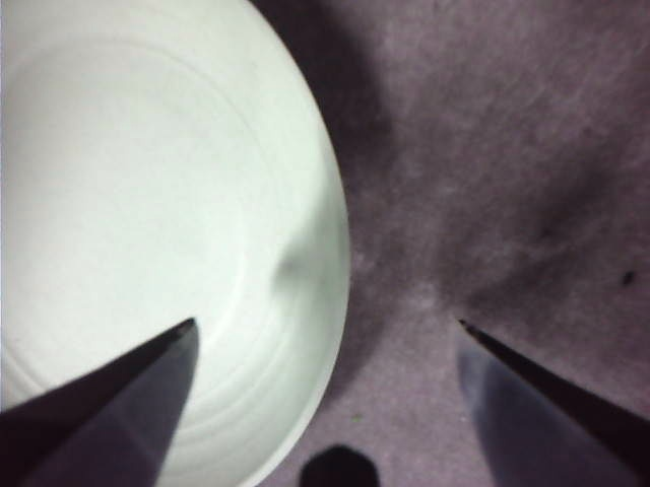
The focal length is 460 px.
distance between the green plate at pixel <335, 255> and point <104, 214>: 9.7 centimeters
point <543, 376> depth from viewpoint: 9.9 centimeters
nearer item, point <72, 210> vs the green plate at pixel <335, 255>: the green plate at pixel <335, 255>
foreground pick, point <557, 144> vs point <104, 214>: point <557, 144>
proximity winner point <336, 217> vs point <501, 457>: point <501, 457>
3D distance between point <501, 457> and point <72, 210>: 17.1 centimeters
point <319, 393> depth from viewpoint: 13.5 centimeters
